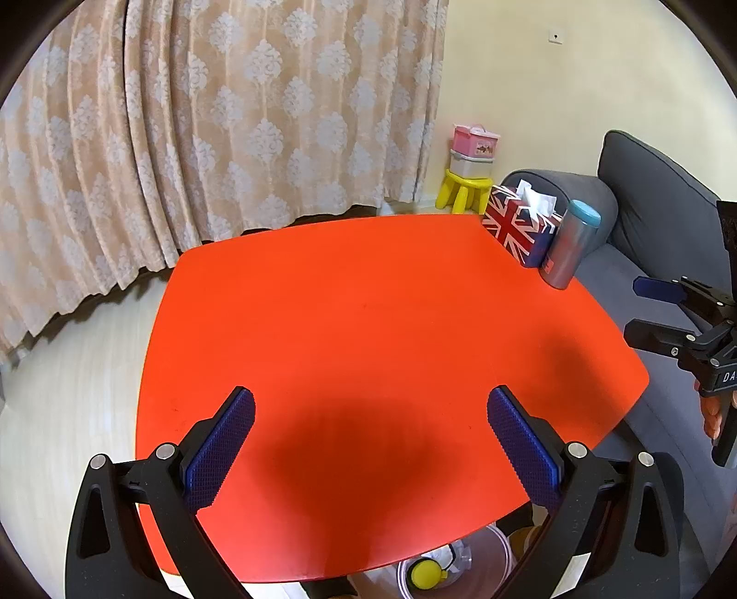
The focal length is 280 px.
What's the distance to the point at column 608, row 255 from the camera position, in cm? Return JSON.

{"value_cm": 67.1}

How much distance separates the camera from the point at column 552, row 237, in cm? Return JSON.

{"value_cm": 42.2}

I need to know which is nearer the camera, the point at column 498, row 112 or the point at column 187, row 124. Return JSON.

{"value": "point at column 187, row 124"}

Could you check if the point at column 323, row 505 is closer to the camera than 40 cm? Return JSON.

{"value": true}

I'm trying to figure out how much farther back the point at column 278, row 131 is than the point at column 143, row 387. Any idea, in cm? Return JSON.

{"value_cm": 61.5}

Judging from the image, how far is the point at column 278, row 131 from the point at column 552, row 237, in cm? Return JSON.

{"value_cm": 97.4}

